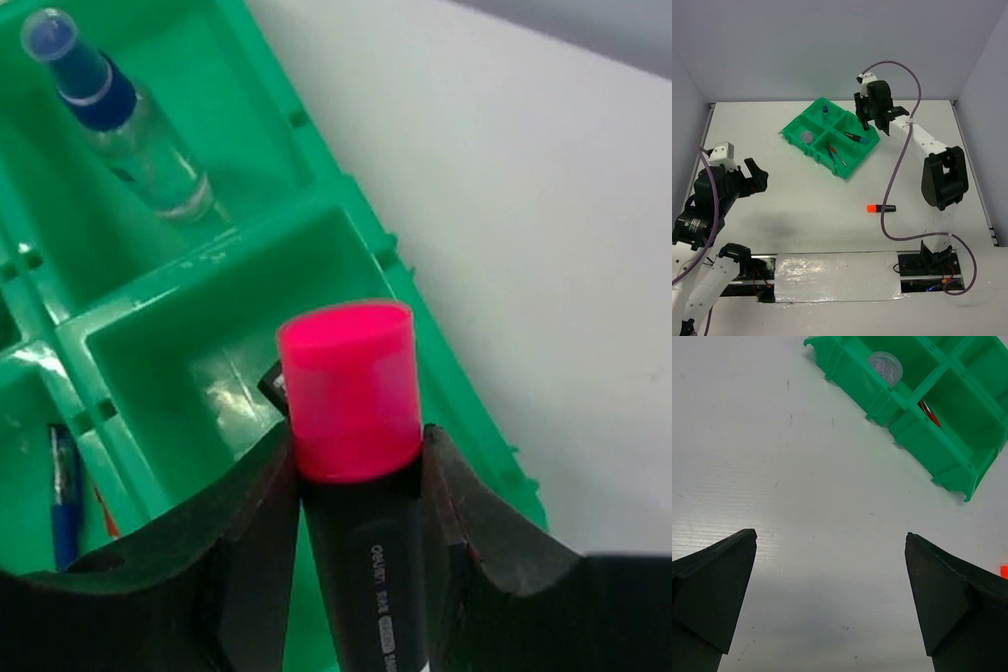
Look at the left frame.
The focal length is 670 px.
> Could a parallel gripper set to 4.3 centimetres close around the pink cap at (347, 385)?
yep
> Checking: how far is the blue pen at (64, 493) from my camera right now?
around 29.5 centimetres
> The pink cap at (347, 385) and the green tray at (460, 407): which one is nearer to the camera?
the pink cap
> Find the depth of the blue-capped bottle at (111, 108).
around 22.9 centimetres
